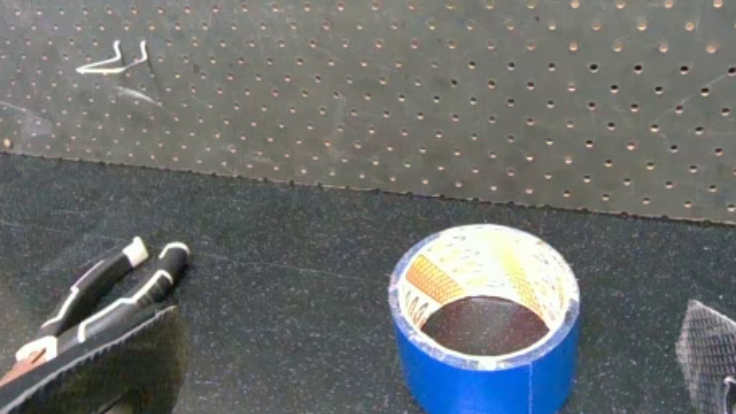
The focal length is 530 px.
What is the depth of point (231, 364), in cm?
28.6
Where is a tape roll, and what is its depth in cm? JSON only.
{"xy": [485, 393], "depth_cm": 22.3}
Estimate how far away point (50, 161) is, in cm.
50.9
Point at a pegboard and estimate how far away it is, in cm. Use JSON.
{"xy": [641, 41], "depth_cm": 32.0}
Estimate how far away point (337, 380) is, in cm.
27.2
